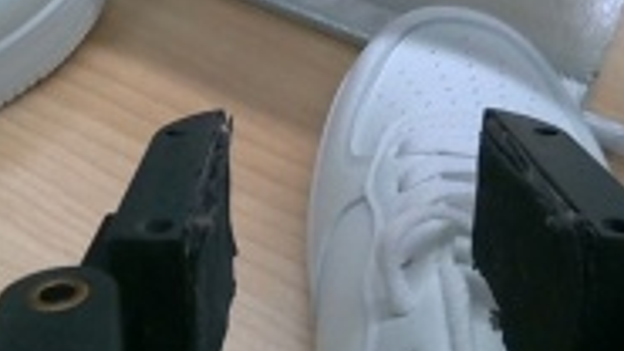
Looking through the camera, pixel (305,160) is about 291 millimeters away.
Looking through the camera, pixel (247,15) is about 338 millimeters away.
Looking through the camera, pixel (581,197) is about 80 millimeters away.
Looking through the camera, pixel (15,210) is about 274 millimeters away.
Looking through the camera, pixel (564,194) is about 81 millimeters away.
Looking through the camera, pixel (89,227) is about 270 millimeters away.
